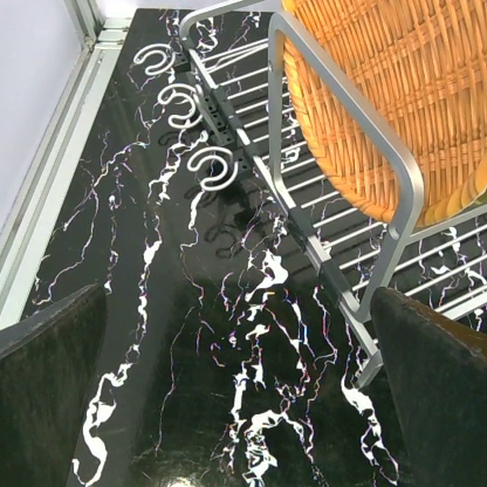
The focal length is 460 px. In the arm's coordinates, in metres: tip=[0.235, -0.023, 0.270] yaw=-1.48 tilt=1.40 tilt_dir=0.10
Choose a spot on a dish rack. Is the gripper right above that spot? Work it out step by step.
Dish rack: at (251, 145)
Spot straight below the gripper: (260, 428)
Error right in the image ≈ -0.005 m
Error up in the image ≈ 0.244 m
Image right, in the arm's axes = (cos(yaw), sin(yaw)) = (cos(-1.48), sin(-1.48)) = (0.091, -0.996)
Image up, in the arm's axes = (-sin(yaw), cos(yaw)) = (0.996, 0.091)
Move = error right · image right + error up · image up = -0.005 · (0.091, -0.996) + 0.244 · (0.996, 0.091) = (0.243, 0.027) m
New position = tip + move = (0.235, -0.023) + (0.243, 0.027) = (0.478, 0.004) m
Length of the move = √(0.243² + 0.027²) = 0.244 m
Lined up (within 0.02 m)? 0.244 ≥ 0.02, so no
